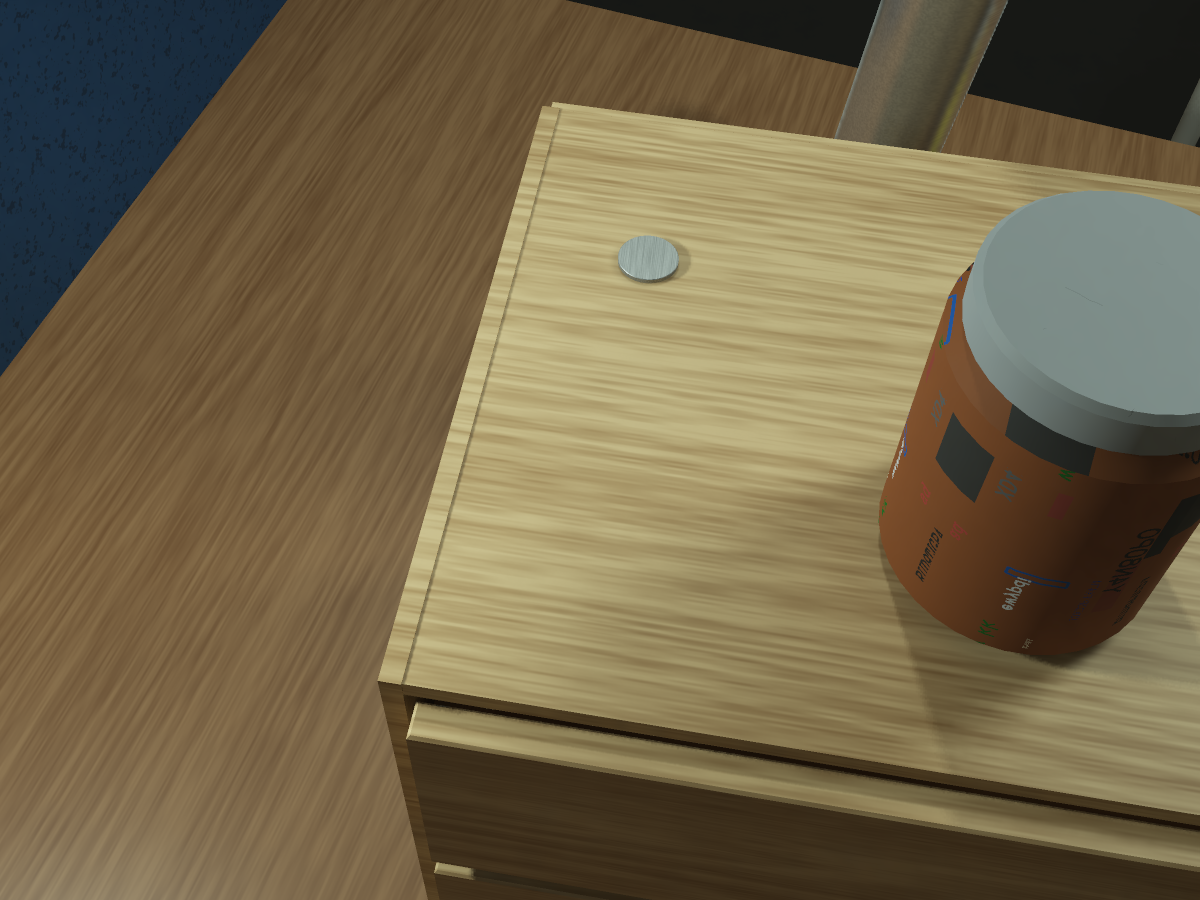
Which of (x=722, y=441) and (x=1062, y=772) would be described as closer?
(x=1062, y=772)

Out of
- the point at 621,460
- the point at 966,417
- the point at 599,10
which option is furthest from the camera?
the point at 599,10

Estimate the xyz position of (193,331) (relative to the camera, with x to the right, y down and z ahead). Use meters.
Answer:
(-0.267, -0.078, 0.915)

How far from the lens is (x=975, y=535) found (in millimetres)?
367

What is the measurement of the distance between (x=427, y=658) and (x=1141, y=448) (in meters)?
0.200

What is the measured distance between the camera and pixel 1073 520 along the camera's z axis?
34.4cm

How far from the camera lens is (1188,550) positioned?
16.83 inches

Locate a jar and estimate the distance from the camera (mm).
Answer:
(1055, 427), 327 mm

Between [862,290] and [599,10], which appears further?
[599,10]

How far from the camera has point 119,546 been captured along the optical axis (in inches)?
32.18

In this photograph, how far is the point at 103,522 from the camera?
0.827m

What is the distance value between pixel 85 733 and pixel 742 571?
1.552 feet

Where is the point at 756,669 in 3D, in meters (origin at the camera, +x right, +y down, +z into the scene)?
(0.045, 0.063, 0.400)

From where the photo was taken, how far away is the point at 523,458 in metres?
0.441

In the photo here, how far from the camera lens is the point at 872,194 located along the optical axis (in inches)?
20.28

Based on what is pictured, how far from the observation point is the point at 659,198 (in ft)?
1.677

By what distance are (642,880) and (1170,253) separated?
254 mm

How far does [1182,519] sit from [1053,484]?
0.039m
